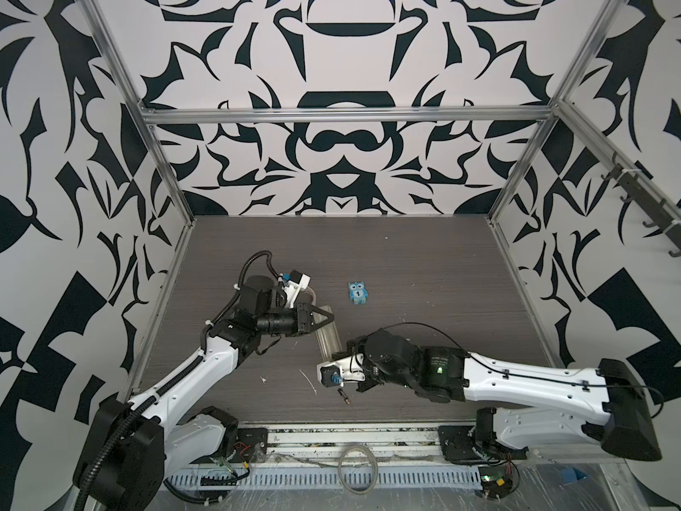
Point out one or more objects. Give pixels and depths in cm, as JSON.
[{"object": "blue owl toy block", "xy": [358, 291], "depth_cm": 100.4}]
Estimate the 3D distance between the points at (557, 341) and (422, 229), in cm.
54.8
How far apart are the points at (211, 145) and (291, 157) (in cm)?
25.7
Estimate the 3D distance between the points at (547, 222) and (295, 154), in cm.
81.9
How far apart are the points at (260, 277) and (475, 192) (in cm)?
90.0
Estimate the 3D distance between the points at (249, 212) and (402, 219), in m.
0.600
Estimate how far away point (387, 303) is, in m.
1.004
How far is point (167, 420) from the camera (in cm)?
44.2
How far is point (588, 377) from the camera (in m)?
0.448
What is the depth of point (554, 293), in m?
0.956
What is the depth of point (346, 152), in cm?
106.7
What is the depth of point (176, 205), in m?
1.183
